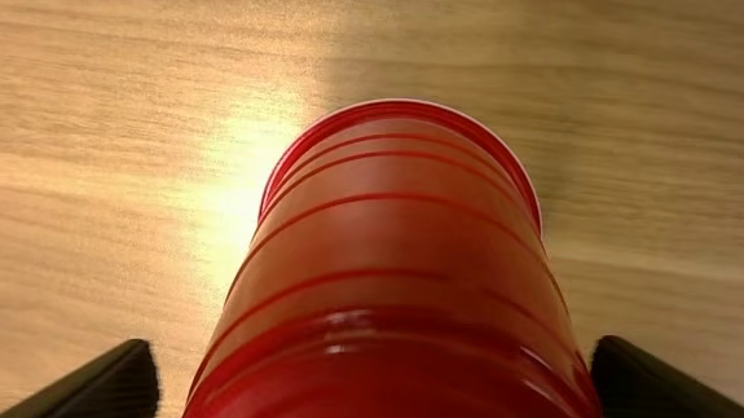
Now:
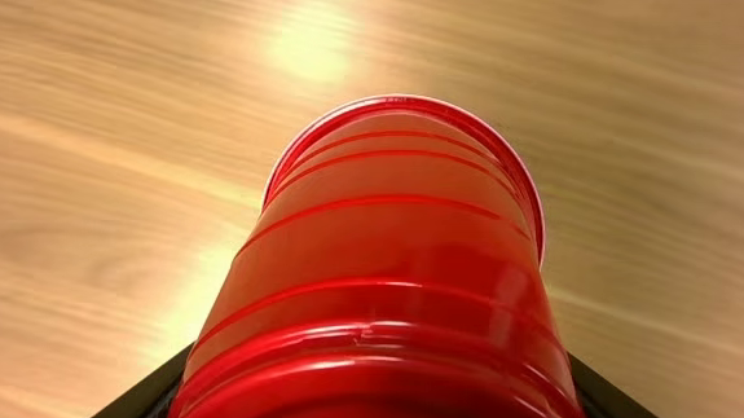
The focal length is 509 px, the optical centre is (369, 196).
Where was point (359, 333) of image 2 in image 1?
moved
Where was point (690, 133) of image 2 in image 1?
out of view
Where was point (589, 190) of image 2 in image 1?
[653, 48]
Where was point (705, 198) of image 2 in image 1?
out of view
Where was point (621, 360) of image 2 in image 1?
[712, 346]
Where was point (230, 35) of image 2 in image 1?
out of view
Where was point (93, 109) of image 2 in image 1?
out of view
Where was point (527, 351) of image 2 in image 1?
on the gripper
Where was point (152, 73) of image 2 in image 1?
out of view
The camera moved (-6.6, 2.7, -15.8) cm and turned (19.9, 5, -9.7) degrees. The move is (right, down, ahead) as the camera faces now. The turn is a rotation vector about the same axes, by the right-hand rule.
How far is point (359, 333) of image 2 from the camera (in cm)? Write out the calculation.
In image 1: it moved, so can't triangulate
Estimated depth ≈ 6.6 cm
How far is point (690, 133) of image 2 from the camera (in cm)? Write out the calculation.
In image 1: out of view, so can't triangulate
Estimated depth ≈ 32.2 cm
